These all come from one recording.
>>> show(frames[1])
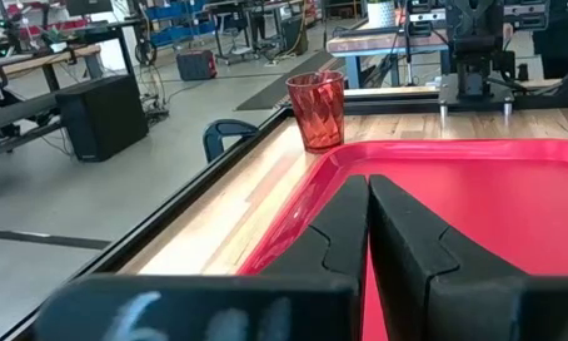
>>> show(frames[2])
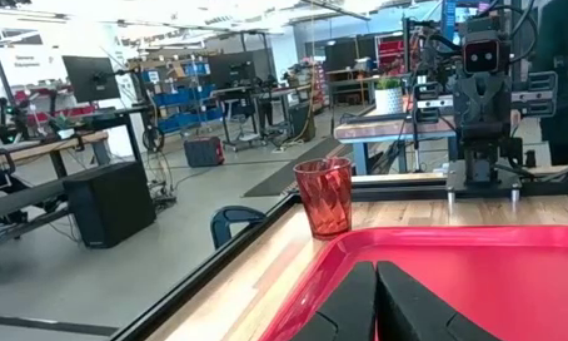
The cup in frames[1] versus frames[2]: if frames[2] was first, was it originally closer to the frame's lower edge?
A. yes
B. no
A. yes
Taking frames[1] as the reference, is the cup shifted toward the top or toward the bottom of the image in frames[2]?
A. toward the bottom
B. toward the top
A. toward the bottom
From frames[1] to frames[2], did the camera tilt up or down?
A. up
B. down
A. up
